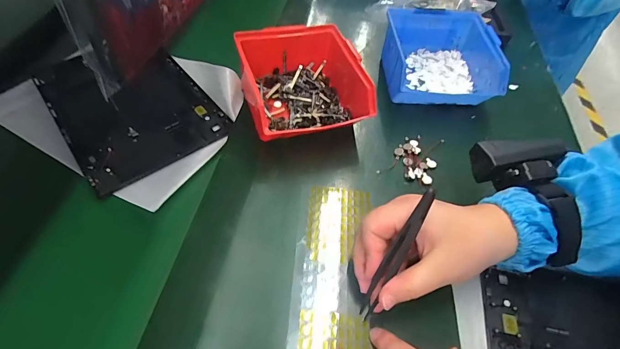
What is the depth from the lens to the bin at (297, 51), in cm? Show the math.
Edge pixels: (244, 96), (368, 74)
Physical span across the view ≈ 14.0 cm
Apparent span = √((368 − 244)² + (96 − 74)²) = 126 px
Focal length ≈ 360 px
Distance = focal length × physical span ÷ apparent span = 360 × 14.0 ÷ 126 = 40.0 cm
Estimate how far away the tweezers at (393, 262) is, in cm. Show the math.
Edge pixels: (434, 190), (363, 318)
Physical span across the view ≈ 10.8 cm
Apparent span = √((434 − 363)² + (318 − 190)²) = 146 px
Distance = focal length × physical span ÷ apparent span = 360 × 10.8 ÷ 146 = 26.6 cm
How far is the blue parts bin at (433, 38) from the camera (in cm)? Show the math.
Edge pixels: (381, 61), (508, 61)
Physical span across the view ≈ 15.8 cm
Apparent span = 508 − 381 = 127 px
Distance = focal length × physical span ÷ apparent span = 360 × 15.8 ÷ 127 = 44.8 cm
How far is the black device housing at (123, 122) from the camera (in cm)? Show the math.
Edge pixels: (82, 175), (218, 105)
Physical span across the view ≈ 17.9 cm
Apparent span = √((218 − 82)² + (175 − 105)²) = 153 px
Distance = focal length × physical span ÷ apparent span = 360 × 17.9 ÷ 153 = 42.1 cm
